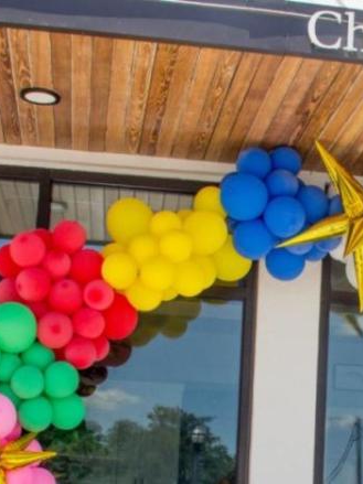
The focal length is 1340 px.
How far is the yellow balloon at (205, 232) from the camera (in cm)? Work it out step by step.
Edge pixels: (182, 229), (228, 229)
Actual size ≈ 19.9 cm
Size in the image = 228 - 182 = 46 px
Distance from the camera = focal length * actual size / size in the image = 1340 * 19.9 / 46 = 579.7 cm
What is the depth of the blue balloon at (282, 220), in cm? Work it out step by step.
Edge pixels: (261, 217), (306, 217)
Actual size ≈ 19.8 cm
Size in the image = 306 - 261 = 45 px
Distance from the camera = focal length * actual size / size in the image = 1340 * 19.8 / 45 = 589.6 cm
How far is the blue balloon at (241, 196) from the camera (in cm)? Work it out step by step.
Edge pixels: (220, 196), (268, 196)
Actual size ≈ 21.4 cm
Size in the image = 268 - 220 = 48 px
Distance from the camera = focal length * actual size / size in the image = 1340 * 21.4 / 48 = 597.4 cm
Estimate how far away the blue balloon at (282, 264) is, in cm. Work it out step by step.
Edge pixels: (263, 261), (306, 261)
Actual size ≈ 19.5 cm
Size in the image = 306 - 263 = 43 px
Distance from the camera = focal length * actual size / size in the image = 1340 * 19.5 / 43 = 607.7 cm
